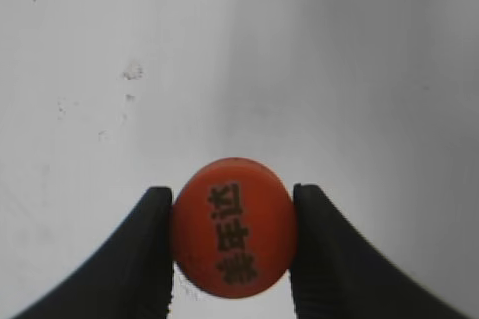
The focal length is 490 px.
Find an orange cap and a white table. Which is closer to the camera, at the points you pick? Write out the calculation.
Orange cap: pixel (234, 227), depth ~ 10.1 cm
White table: pixel (68, 50), depth ~ 18.4 cm
Comparison: 10.1 < 18.4
Answer: orange cap
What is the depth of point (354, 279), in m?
0.079
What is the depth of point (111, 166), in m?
0.186
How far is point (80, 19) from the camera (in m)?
0.182
